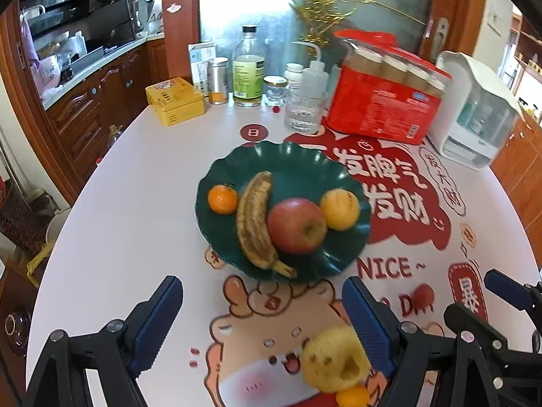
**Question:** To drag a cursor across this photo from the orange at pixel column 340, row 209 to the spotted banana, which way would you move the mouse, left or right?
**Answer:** Left

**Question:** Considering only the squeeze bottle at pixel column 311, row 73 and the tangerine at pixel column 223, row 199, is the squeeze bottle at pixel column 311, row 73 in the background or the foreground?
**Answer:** The background

